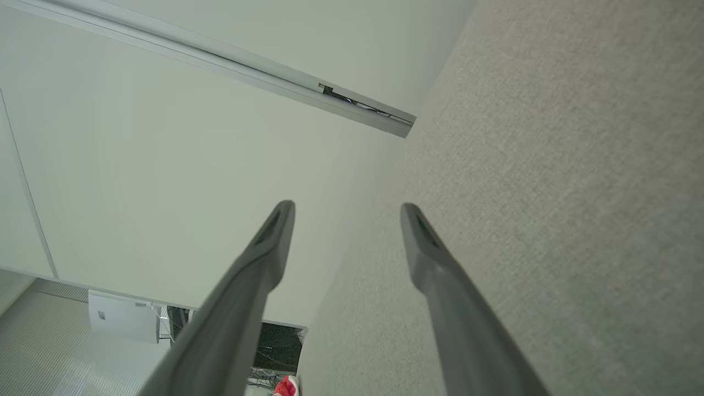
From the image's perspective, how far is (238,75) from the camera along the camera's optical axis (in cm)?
62.3

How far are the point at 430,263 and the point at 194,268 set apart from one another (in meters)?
1.137

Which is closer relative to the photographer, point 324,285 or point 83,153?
point 83,153

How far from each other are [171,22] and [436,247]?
0.736m

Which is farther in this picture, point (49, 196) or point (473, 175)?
point (49, 196)

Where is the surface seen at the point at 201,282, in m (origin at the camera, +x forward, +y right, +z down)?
(1.055, -0.587, 0.347)

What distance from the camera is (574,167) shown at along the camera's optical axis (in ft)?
0.468

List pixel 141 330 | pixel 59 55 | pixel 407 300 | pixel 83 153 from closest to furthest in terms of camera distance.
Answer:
pixel 407 300 < pixel 59 55 < pixel 83 153 < pixel 141 330

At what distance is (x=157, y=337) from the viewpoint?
124.8 centimetres

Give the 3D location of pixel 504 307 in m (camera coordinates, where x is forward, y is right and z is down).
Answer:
(0.159, 0.092, 0.067)

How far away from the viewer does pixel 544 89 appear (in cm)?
17.5

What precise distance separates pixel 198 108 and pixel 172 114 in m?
0.073

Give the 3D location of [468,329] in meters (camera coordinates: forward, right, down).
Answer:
(0.063, 0.028, 0.032)

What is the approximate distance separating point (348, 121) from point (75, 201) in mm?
902

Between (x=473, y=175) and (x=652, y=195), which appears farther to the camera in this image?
(x=473, y=175)

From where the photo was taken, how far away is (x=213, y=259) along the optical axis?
98.1 cm

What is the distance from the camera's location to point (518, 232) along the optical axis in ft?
0.536

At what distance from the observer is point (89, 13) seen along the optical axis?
0.543 m

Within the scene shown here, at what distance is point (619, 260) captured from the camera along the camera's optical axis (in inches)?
4.47

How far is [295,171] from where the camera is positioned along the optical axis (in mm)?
772

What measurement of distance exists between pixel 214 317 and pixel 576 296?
0.511 feet

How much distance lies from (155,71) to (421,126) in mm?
633

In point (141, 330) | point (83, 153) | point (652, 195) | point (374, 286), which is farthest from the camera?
point (141, 330)
